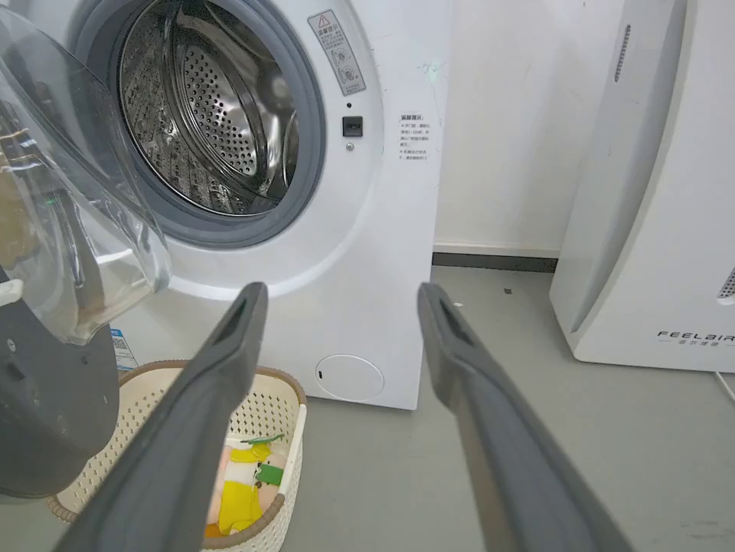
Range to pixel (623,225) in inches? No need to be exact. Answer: 24
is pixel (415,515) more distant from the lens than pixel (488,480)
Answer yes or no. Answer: Yes
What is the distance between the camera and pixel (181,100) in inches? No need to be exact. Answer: 29
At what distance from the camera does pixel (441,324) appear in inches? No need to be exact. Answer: 4
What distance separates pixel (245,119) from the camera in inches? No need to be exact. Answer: 31
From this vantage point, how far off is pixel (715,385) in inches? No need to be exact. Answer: 28
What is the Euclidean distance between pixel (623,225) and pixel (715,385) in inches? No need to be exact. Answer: 15
